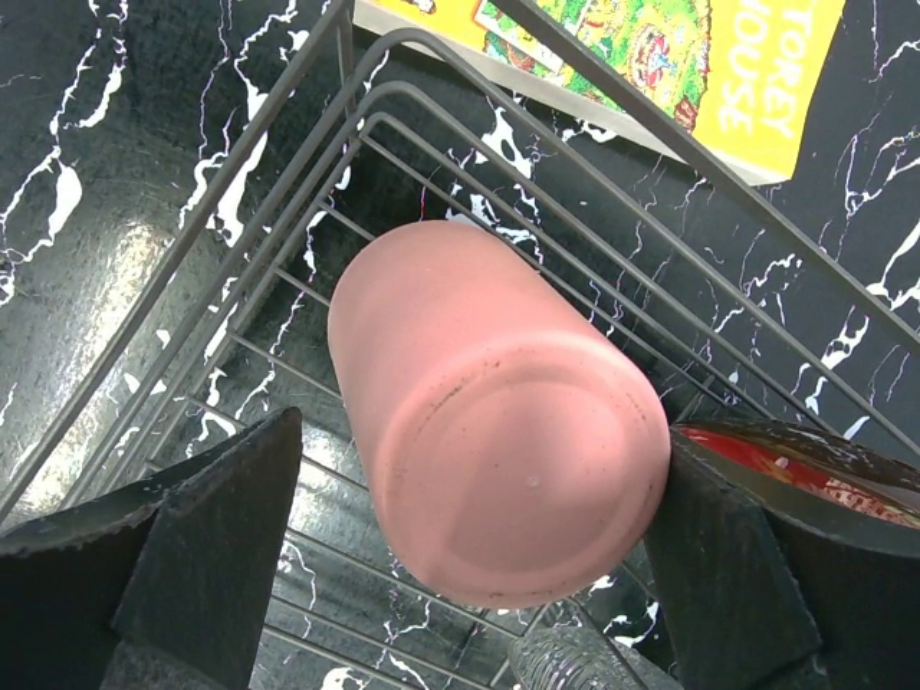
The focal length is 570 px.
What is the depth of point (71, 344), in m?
0.223
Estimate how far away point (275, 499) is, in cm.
12.8
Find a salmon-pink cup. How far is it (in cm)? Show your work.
Location: (512, 442)
Edge pixels: (380, 524), (576, 314)
Span in the image = sqrt((576 - 380)^2 + (524 - 314)^2) = 287 px
True span: about 5.5 cm
Depth = focal length * true span / span in the image = 570 * 5.5 / 287 = 10.9 cm
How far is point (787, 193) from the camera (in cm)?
28.5
